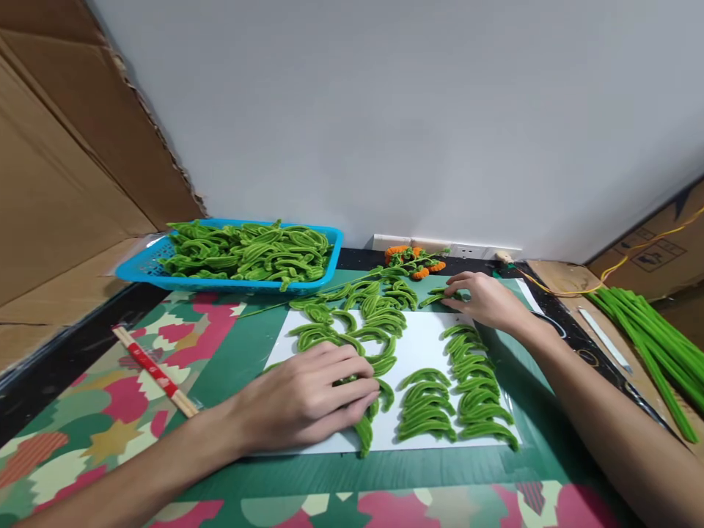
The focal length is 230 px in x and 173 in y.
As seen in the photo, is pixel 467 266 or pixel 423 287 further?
pixel 467 266

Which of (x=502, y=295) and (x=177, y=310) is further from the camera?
(x=177, y=310)

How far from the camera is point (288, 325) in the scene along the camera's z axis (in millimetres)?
368

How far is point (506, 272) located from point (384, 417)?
0.44 metres

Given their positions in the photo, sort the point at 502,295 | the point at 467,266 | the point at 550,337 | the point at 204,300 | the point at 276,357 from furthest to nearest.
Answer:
the point at 467,266, the point at 204,300, the point at 276,357, the point at 502,295, the point at 550,337

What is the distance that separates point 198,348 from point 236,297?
10.5cm

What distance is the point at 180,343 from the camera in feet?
1.14

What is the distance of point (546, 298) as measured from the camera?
0.41 m

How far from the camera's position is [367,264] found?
536 millimetres

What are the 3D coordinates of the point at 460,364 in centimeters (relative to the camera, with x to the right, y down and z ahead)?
(14.4, 17.7, 29.2)

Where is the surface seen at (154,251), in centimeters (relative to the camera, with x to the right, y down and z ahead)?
(-30.5, -2.6, 43.8)

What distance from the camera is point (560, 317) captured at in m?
0.37

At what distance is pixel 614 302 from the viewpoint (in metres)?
0.36

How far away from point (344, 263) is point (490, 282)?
310 mm

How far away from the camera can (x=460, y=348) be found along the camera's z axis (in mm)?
309

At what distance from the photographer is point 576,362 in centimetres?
22.1

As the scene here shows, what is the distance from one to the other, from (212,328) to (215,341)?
28 millimetres

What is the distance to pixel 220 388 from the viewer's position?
297 mm

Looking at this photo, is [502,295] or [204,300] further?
[204,300]

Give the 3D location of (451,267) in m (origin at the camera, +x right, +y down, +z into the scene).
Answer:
(0.219, 0.010, 0.488)

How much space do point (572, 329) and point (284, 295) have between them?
1.654 ft

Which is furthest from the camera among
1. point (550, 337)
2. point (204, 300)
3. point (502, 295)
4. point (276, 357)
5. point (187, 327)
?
point (204, 300)

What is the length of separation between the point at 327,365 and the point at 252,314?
19.8 cm
